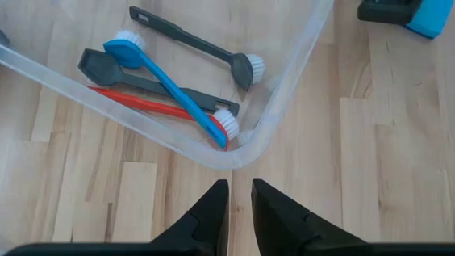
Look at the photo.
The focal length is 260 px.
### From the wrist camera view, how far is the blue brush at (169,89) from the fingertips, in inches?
Around 9.1 inches to the blue brush at (169,89).

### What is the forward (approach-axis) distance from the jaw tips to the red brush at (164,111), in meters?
It's 0.220 meters.

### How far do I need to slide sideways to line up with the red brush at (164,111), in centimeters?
My estimate is 7.7 centimeters to the left.

